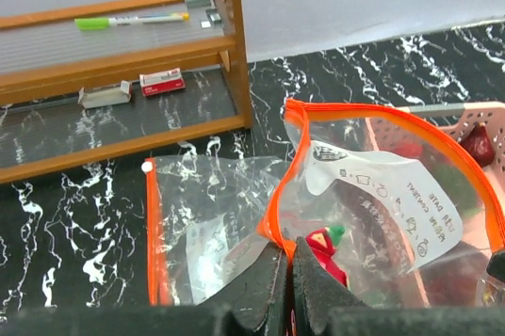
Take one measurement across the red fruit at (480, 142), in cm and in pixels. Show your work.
True span ≈ 5.1 cm
Endpoints: (470, 132), (494, 158)
Apparent span = sqrt((494 - 470)^2 + (158 - 132)^2) = 35 px
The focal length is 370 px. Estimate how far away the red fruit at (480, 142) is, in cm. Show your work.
Distance = focal length * true span / apparent span = 370 * 5.1 / 35 = 53.9 cm
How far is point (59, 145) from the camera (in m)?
0.552
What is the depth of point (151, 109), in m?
0.600
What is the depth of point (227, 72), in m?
0.605
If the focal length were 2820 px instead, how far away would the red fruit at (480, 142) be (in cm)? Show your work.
Distance = focal length * true span / apparent span = 2820 * 5.1 / 35 = 410.9 cm
